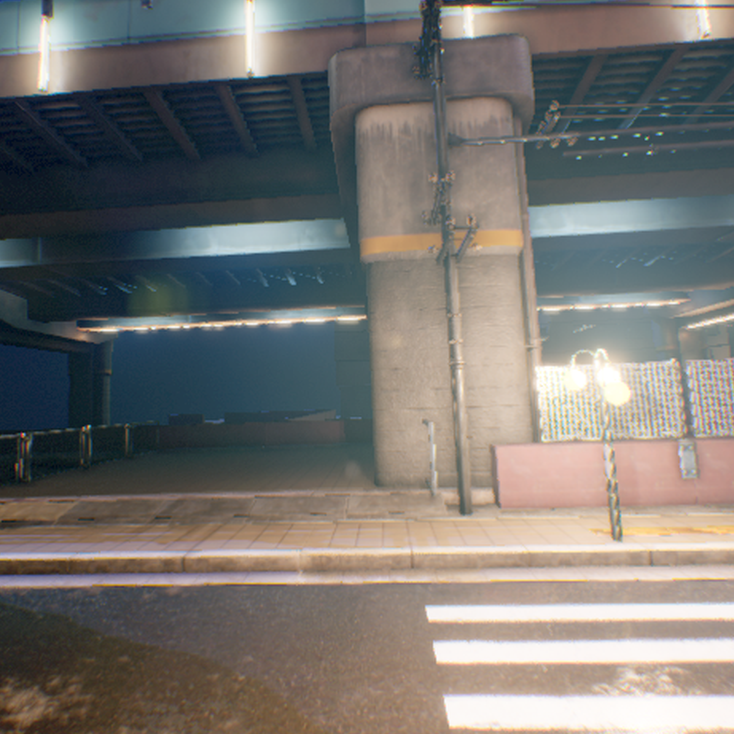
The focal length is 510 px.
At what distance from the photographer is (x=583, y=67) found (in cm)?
1198

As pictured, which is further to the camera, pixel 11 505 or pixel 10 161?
pixel 10 161

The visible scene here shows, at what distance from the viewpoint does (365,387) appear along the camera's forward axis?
56421 mm

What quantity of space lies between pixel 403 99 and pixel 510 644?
32.1ft

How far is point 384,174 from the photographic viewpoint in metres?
10.3

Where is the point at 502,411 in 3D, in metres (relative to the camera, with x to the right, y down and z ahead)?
(2.58, 0.82, 9.98)

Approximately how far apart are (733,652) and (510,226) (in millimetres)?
7752

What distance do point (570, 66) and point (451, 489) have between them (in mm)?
10356

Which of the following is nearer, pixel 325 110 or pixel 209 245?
pixel 325 110

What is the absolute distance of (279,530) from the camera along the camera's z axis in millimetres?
7541

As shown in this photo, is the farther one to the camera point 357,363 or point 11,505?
point 357,363

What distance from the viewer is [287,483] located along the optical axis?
10708 mm

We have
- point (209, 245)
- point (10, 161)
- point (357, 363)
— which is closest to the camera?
point (10, 161)

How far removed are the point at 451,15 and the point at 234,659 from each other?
42.2ft

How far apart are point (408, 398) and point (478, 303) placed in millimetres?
2343

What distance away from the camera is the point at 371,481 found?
1059 cm

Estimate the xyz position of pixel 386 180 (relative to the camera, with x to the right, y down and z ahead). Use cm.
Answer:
(38, -386, 1027)

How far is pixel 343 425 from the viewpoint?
19.3 metres

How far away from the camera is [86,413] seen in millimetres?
41271

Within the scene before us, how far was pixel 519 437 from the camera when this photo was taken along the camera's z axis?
392 inches

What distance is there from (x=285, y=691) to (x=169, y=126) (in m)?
13.5

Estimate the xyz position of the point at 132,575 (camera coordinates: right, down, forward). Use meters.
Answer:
(-2.89, 2.55, 6.35)

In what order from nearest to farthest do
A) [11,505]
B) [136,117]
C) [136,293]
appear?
[11,505]
[136,117]
[136,293]
